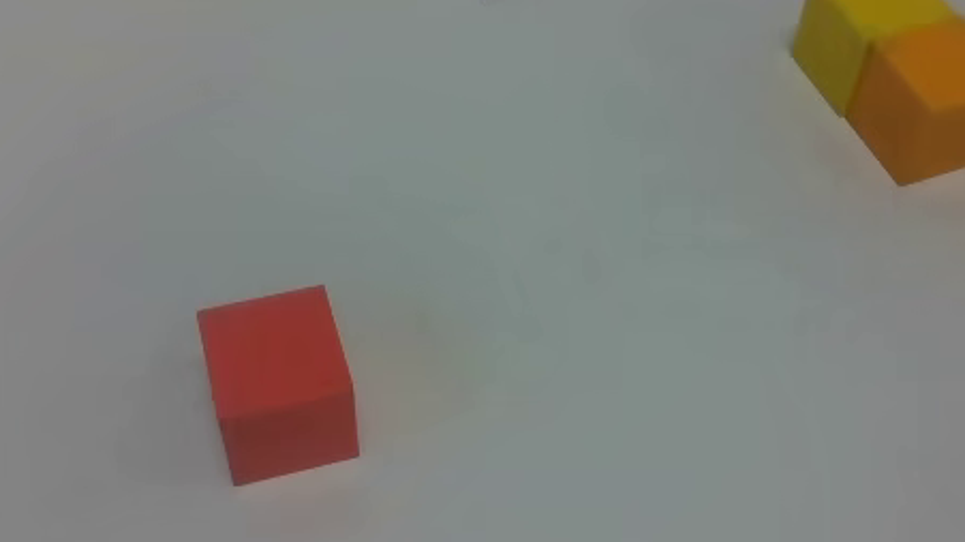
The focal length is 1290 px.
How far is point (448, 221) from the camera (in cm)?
47.1
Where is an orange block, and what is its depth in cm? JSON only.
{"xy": [936, 103], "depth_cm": 45.4}
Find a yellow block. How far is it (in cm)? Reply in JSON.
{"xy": [863, 3], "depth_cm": 48.4}
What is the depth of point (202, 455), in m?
0.410
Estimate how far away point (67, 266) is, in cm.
45.3
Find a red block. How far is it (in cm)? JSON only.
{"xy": [274, 350], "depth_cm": 38.7}
